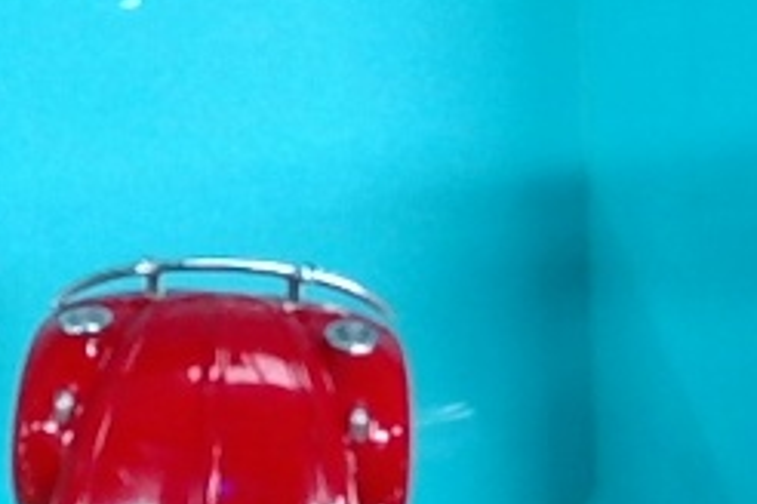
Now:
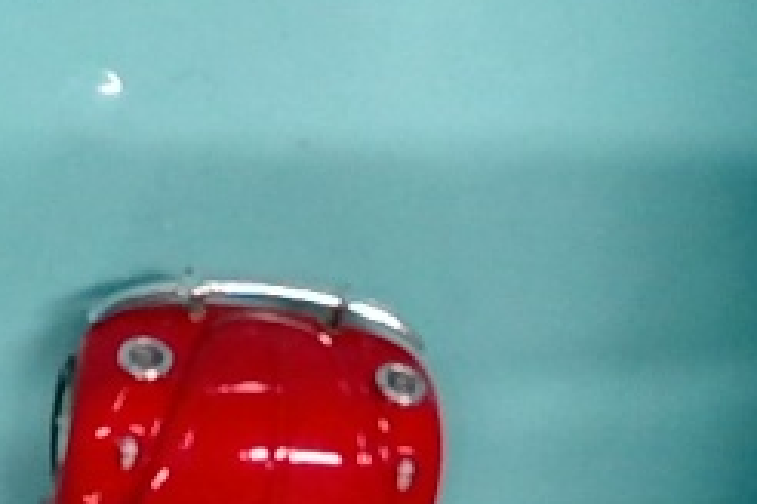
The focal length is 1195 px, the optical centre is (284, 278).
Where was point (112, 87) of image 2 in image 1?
out of view
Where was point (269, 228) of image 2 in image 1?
[227, 75]
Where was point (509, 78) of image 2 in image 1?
out of view
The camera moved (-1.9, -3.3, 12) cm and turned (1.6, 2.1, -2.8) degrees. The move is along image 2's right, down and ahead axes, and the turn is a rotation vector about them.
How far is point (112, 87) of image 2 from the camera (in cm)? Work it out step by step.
Same point in image 1: out of view, so can't triangulate
Depth by eye ≈ 14.5 cm
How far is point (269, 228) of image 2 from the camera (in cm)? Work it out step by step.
Same point in image 1: (227, 75)
Lens distortion: small
Without the rotation = (227, 75) rotated by (-1.6, -2.1, 2.8) degrees = (193, 105)
Shift in y = 105 − 228 = -123 px
Pixels from centre = 105 − 278 = -173 px
Depth = (focal length × move down − pixels from centre × move ahead) / shift = (1195 × (-3.3) − (-173) × 12) / (-123) = (-3943.5 − (-2076)) / (-123) = -1867.5 / (-123) = 15.2 cm
